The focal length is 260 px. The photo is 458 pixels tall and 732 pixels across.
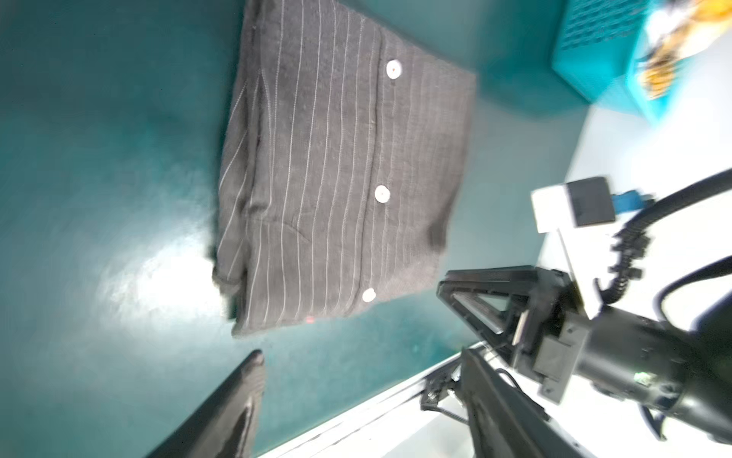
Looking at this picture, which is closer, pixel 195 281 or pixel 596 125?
pixel 195 281

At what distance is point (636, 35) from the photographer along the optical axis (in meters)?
0.289

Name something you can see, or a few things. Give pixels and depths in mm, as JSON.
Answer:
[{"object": "whole folded shirt", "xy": [340, 178], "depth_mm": 194}]

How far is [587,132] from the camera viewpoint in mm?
547

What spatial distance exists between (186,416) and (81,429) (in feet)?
0.197

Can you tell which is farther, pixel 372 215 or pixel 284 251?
pixel 372 215

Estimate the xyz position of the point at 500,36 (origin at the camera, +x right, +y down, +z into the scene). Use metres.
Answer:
(0.160, -0.203, 0.297)

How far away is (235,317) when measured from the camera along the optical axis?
205 mm

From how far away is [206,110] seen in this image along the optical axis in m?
0.156

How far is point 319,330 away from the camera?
10.35 inches

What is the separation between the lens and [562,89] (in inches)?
16.89

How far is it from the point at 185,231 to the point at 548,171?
589 millimetres

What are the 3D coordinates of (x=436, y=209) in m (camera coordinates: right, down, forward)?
(0.078, -0.014, 0.271)

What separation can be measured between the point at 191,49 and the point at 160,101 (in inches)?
1.28

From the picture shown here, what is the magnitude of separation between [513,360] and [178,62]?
294 mm

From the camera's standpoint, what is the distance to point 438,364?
0.450m

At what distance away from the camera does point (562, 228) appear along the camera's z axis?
7.34 inches

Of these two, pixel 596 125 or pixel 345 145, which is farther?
pixel 596 125
